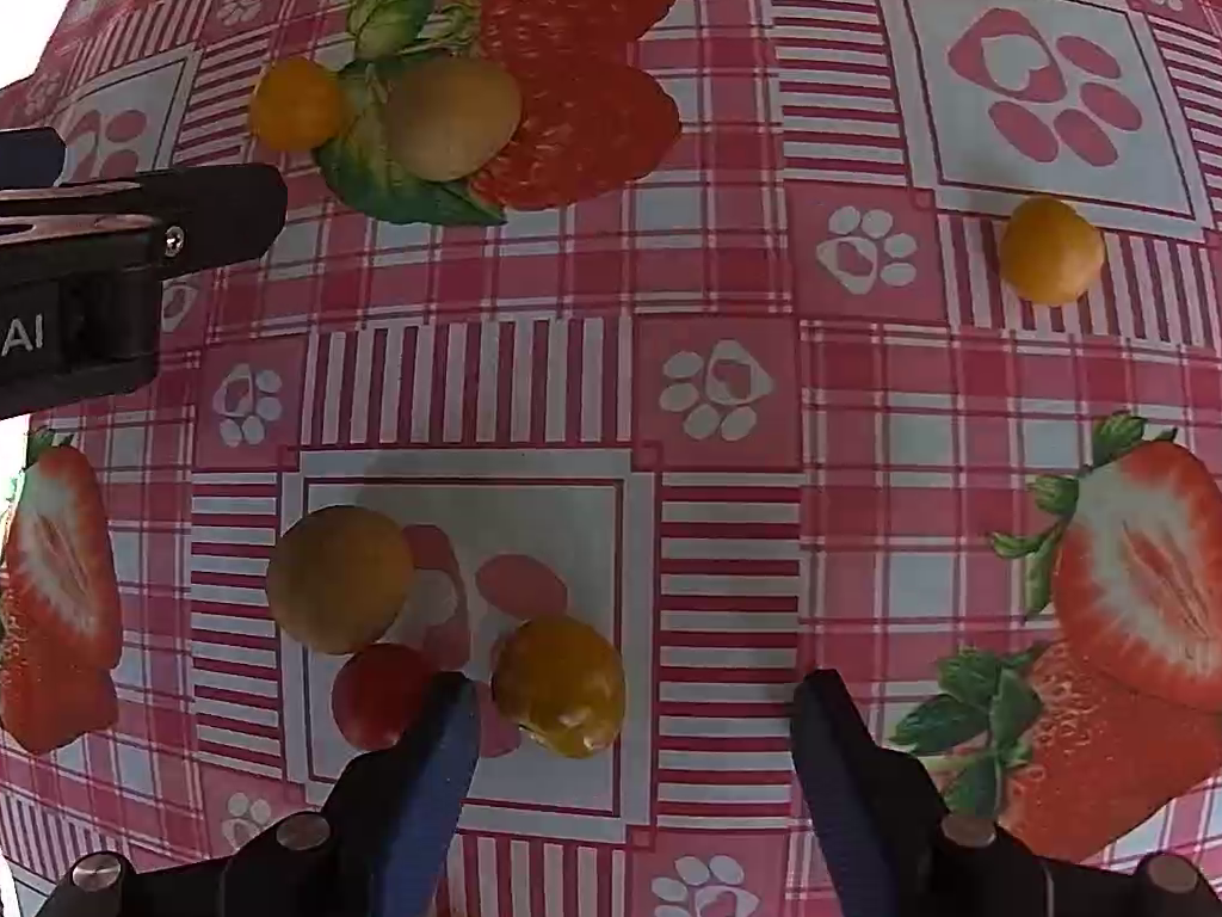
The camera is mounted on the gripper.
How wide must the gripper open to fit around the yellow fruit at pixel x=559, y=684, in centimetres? My estimate is 2.2 centimetres.
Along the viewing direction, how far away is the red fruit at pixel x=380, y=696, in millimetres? Somewhere near 118 millimetres.
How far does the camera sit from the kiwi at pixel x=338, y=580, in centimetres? That's 11.3 centimetres.
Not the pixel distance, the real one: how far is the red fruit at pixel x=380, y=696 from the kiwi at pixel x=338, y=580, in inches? It's about 0.8 inches.
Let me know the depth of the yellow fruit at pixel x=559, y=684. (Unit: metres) Approximately 0.112 metres.
